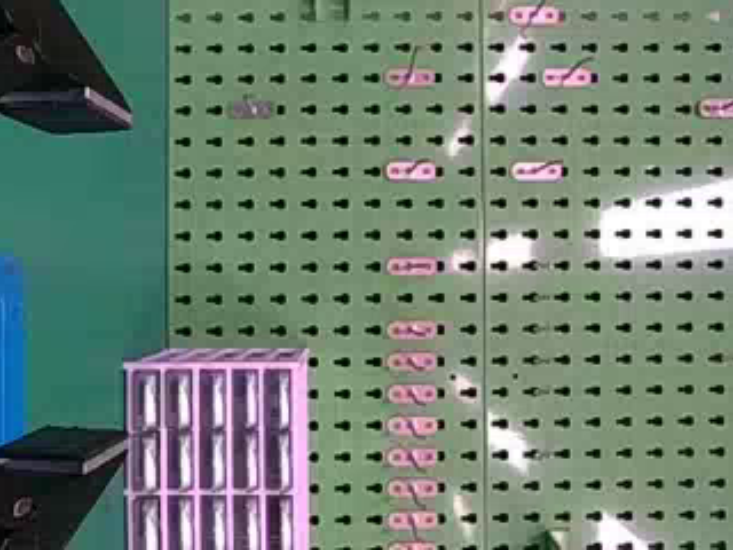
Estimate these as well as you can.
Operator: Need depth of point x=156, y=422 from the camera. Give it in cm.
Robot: Depth: 60.8 centimeters.
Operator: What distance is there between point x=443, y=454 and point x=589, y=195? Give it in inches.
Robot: Estimated: 18.6 inches.
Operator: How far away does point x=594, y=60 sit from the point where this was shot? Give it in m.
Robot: 0.796 meters, roughly.
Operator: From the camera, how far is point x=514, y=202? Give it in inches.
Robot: I'd estimate 31.0 inches.
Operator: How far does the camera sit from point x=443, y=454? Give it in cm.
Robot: Approximately 79.5 centimeters.
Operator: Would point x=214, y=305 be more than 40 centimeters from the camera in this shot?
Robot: yep
